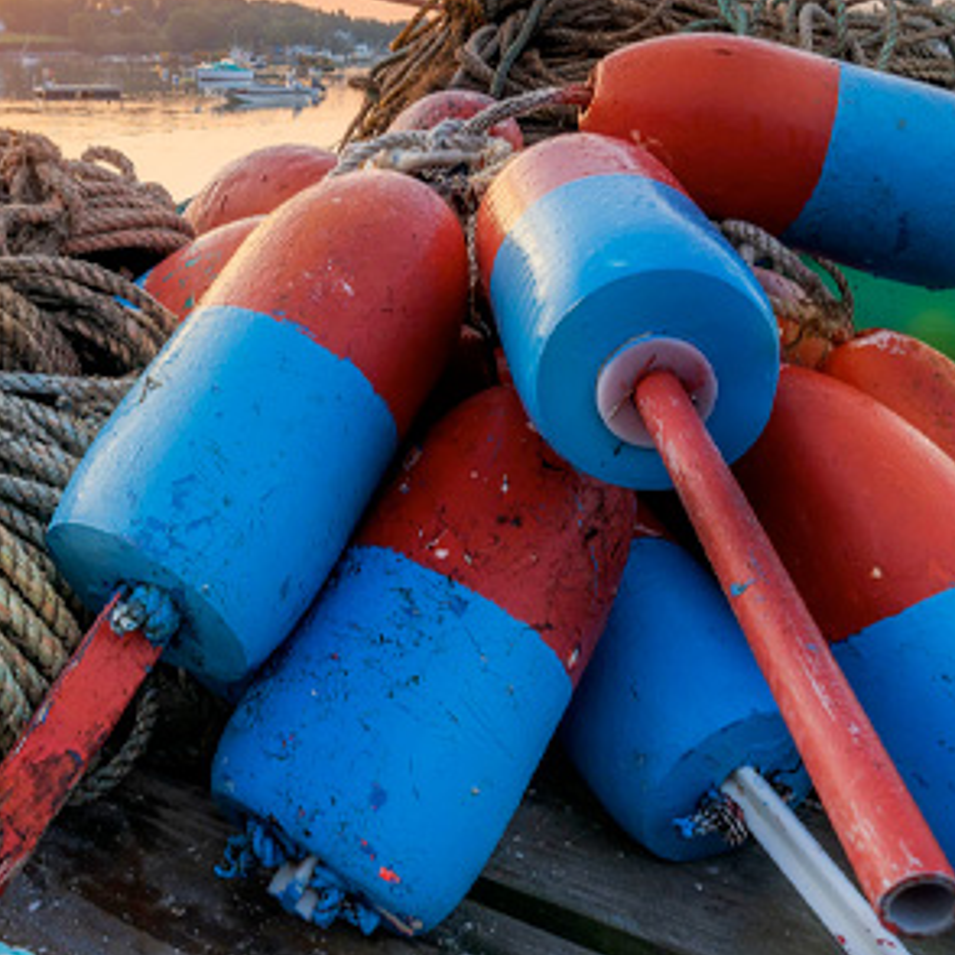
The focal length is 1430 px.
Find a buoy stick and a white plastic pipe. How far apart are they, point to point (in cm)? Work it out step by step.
Buoy stick: pixel (803, 677), depth ≈ 71.4 cm
White plastic pipe: pixel (875, 950), depth ≈ 74.9 cm
Offset across the image ≈ 15.9 cm
Depth offset = 74.9 - 71.4 = 3.5 cm
Total distance = √(offset across the image² + depth offset²) = √(15.9² + 3.5²) = 16.3 cm
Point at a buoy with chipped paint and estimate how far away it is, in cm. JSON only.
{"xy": [674, 420], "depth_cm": 80.4}
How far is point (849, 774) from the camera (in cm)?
66.9
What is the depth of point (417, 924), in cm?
85.2
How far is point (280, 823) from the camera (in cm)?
86.4
